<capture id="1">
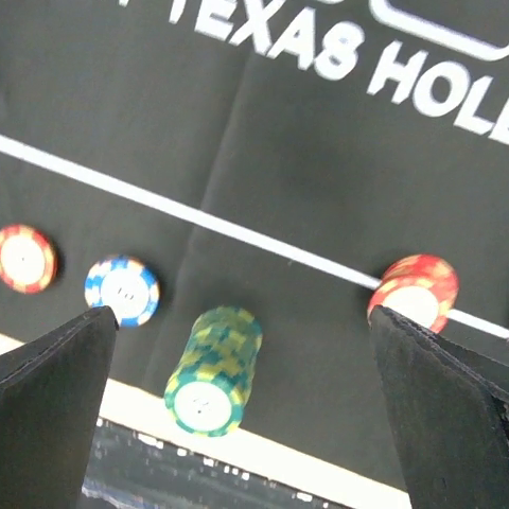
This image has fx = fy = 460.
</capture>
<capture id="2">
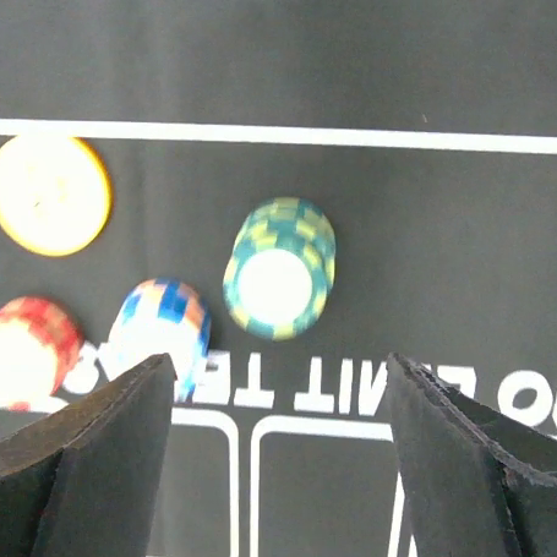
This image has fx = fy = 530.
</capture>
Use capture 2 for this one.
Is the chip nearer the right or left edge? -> left
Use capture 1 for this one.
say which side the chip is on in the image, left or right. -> left
